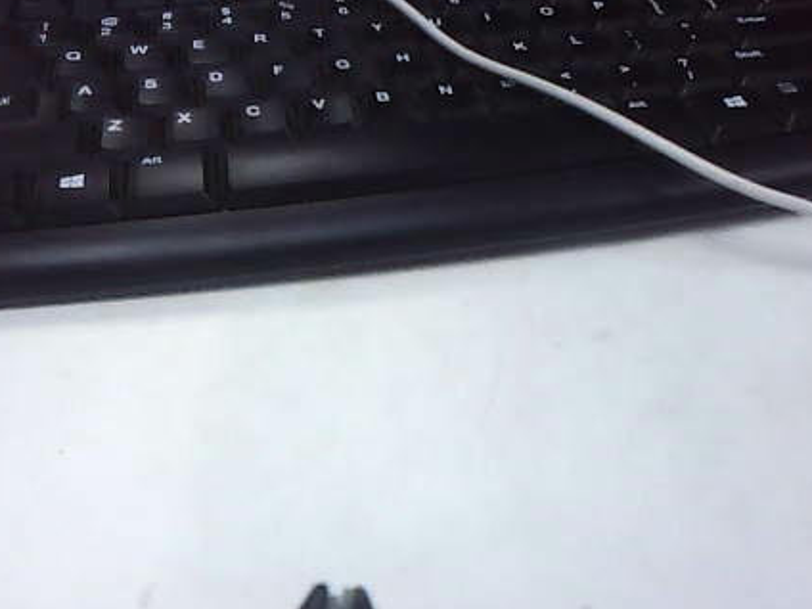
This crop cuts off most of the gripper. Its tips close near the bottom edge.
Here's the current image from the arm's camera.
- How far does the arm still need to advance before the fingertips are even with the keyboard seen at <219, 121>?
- around 17.0 centimetres
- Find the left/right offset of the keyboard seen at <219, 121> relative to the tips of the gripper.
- left 5.1 centimetres
